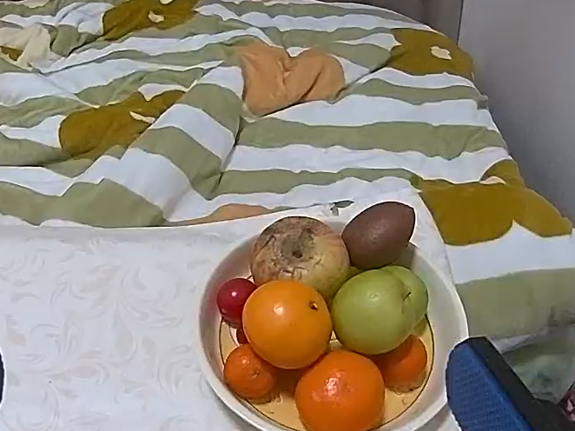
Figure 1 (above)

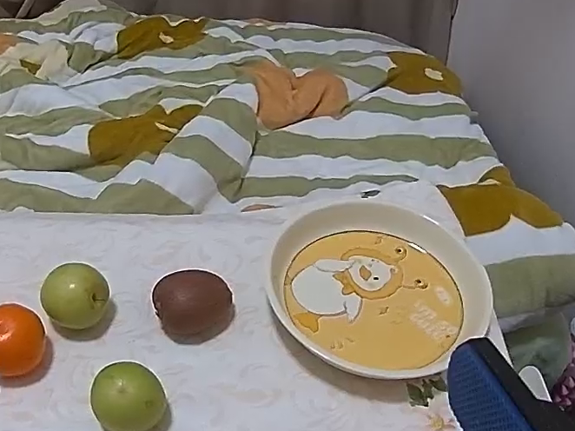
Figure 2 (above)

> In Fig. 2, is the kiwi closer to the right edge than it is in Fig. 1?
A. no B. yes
A
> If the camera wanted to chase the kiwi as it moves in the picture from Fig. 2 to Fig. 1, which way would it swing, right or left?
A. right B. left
A
